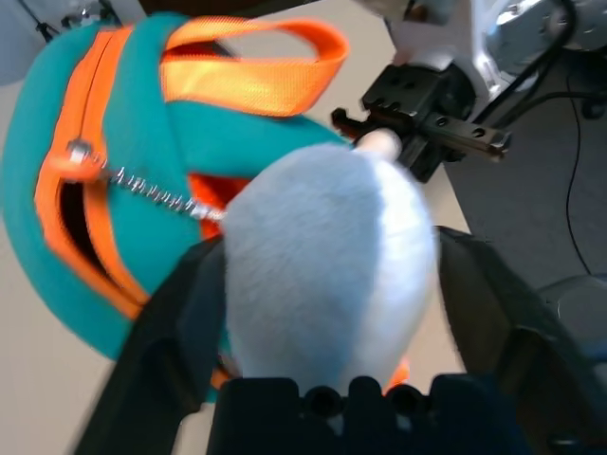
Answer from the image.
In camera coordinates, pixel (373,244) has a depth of 10.2 cm.
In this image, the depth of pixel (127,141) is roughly 12.3 cm.
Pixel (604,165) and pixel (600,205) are 17.8 cm apart.
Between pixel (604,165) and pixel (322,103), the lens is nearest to pixel (322,103).
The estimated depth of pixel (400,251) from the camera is 10.2 cm.
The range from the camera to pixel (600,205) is 124.5 cm.
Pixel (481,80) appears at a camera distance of 19.1 cm.
